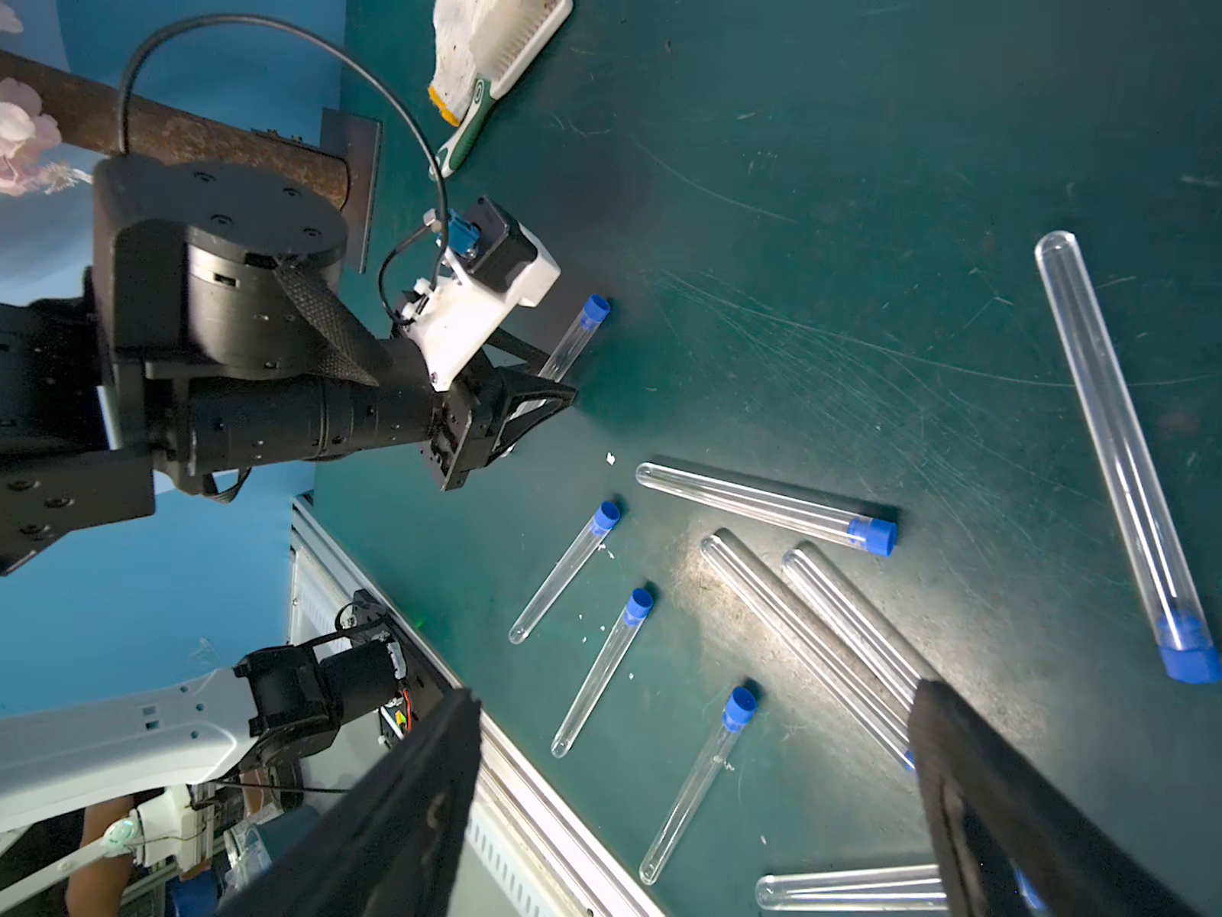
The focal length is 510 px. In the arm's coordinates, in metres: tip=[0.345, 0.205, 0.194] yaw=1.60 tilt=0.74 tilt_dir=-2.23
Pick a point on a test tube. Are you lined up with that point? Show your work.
Test tube: at (1150, 536)
Where the gripper would land if lowered vertically: (909, 537)
Gap right in the image ~ 0.084 m
Gap up in the image ~ 0.013 m
Image right, in the arm's axes = (cos(yaw), sin(yaw)) = (cos(1.60), sin(1.60)) = (-0.029, 1.000)
Image up, in the arm's axes = (-sin(yaw), cos(yaw)) = (-1.000, -0.029)
Move = gap right * image right + gap up * image up = 0.084 * (-0.029, 1.000) + 0.013 * (-1.000, -0.029) = (-0.015, 0.084) m
Goal = tip + move = (0.345, 0.205) + (-0.015, 0.084) = (0.330, 0.289) m
Distance to move = sqrt((-0.015)**2 + 0.084**2) = 0.085 m
Lined up (within 0.02 m)? 0.085 >= 0.02, so no
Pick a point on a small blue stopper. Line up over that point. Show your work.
Small blue stopper: at (742, 701)
Where the gripper would land if lowered vertically: (909, 537)
Gap right in the image ~ -0.088 m
Gap up in the image ~ -0.099 m
Image right, in the arm's axes = (cos(yaw), sin(yaw)) = (cos(1.60), sin(1.60)) = (-0.029, 1.000)
Image up, in the arm's axes = (-sin(yaw), cos(yaw)) = (-1.000, -0.029)
Move = gap right * image right + gap up * image up = -0.088 * (-0.029, 1.000) + (-0.099) * (-1.000, -0.029) = (0.102, -0.085) m
Goal = tip + move = (0.345, 0.205) + (0.102, -0.085) = (0.447, 0.120) m
Distance to move = sqrt(0.102**2 + (-0.085)**2) = 0.133 m
Already lined up (within 0.02 m)? 0.133 >= 0.02, so no
